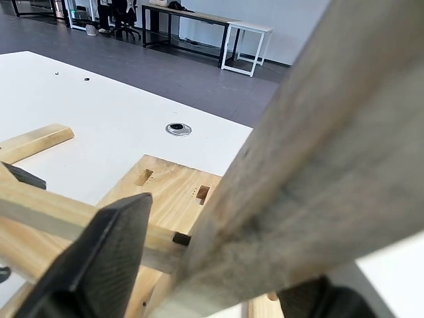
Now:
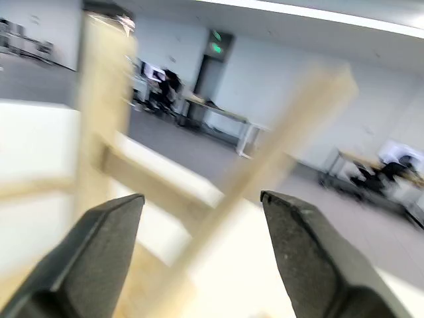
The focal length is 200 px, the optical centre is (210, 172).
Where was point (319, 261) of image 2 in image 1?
on the gripper
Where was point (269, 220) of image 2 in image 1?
on the gripper
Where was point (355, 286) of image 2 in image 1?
on the gripper
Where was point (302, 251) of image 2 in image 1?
on the gripper
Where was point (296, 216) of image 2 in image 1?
on the gripper
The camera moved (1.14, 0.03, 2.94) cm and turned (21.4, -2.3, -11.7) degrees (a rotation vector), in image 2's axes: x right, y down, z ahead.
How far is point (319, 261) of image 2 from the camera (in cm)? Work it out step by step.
In image 1: it moves with the camera, so can't triangulate
Depth: about 5.9 cm
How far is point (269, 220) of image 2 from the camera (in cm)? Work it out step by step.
In image 1: it moves with the camera, so can't triangulate
Depth: about 9.0 cm
